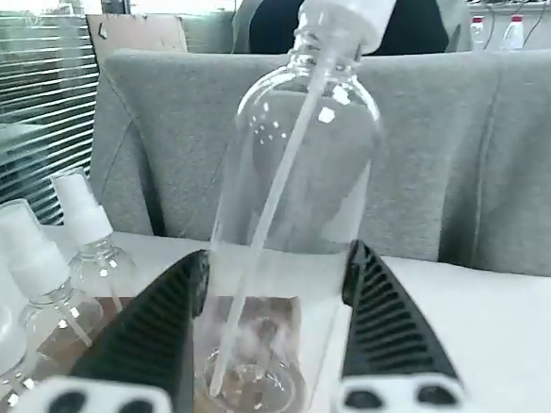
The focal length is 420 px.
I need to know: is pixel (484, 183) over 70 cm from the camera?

No.

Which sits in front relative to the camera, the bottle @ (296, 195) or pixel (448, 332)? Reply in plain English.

Pretty sure it's the bottle @ (296, 195).

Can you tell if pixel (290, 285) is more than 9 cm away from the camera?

Yes.

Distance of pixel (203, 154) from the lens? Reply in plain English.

Pixel (203, 154) sits about 49.0 cm away.

